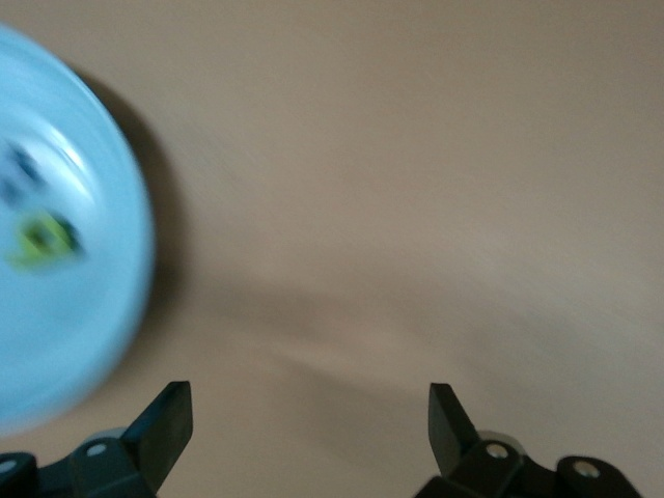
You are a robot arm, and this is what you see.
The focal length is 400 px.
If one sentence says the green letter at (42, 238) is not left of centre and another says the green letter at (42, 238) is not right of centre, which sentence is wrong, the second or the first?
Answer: the first
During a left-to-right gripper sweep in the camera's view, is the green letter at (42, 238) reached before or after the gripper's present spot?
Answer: before
